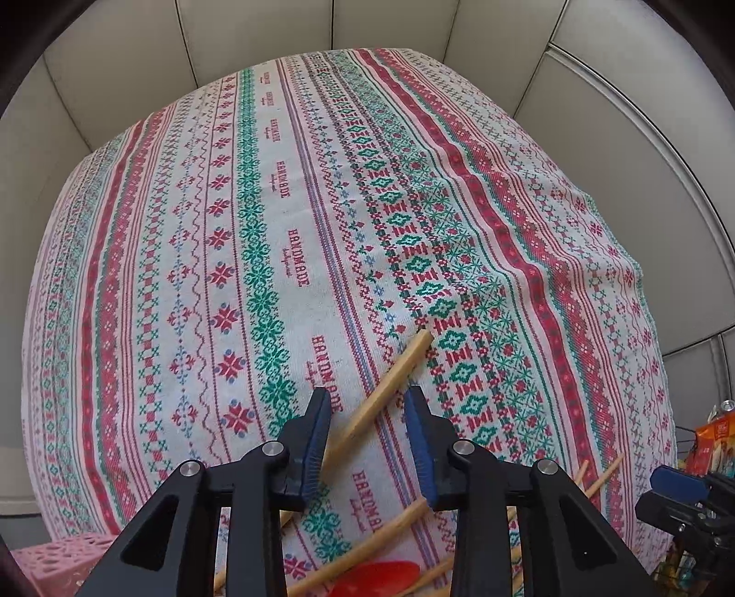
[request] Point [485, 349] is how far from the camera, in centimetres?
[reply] About 15.0 centimetres.
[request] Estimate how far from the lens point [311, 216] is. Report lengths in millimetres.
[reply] That's 171 millimetres.
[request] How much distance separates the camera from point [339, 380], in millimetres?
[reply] The camera is 138 millimetres from point [339, 380].
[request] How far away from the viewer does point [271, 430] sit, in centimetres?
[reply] It's about 12.8 centimetres away.
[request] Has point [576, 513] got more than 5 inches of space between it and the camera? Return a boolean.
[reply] false
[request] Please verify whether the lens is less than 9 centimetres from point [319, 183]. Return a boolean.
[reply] false
